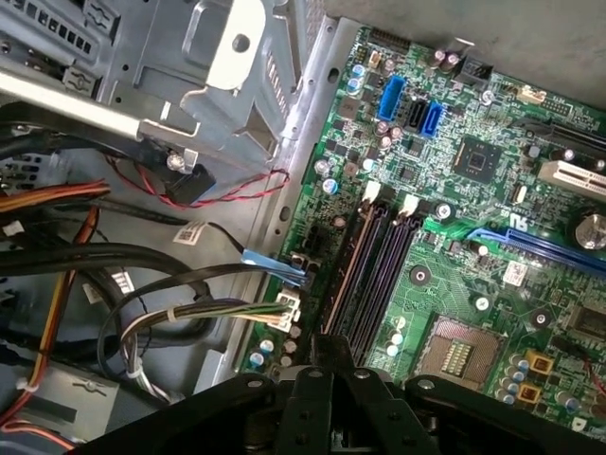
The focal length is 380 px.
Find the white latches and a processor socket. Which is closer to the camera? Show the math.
White latches: pixel (371, 192), depth ≈ 19.2 cm
Processor socket: pixel (459, 355), depth ≈ 21.9 cm
Compare the depths: 19.2 < 21.9
Answer: white latches
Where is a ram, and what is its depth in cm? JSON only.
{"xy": [356, 270], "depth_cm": 20.9}
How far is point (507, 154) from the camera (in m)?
0.208
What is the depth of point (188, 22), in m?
0.219
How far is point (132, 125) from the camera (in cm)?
7.9
